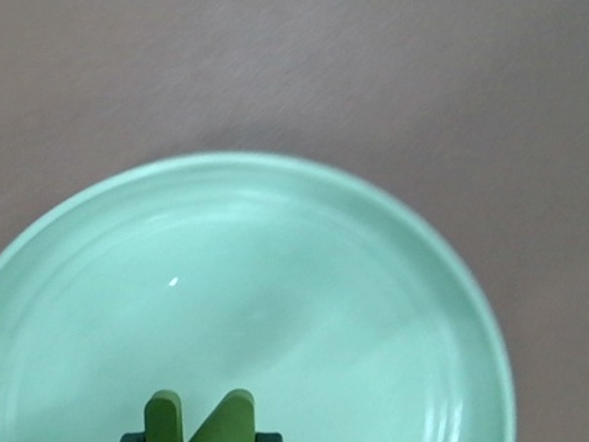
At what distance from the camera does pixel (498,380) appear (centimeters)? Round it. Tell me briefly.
From where the picture was taken, pixel (498,380) is about 21 centimeters away.
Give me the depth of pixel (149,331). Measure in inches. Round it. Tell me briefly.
Looking through the camera, pixel (149,331) is about 8 inches away.
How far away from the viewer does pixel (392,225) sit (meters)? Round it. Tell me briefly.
Seen from the camera, pixel (392,225) lies at a depth of 0.20 meters.
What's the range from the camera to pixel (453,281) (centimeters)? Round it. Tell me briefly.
The range from the camera to pixel (453,281) is 21 centimeters.
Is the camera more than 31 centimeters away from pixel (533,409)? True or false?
false
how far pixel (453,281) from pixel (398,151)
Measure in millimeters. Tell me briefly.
In the real scene, pixel (453,281) and pixel (398,151) are separated by 51 millimeters, point to point.
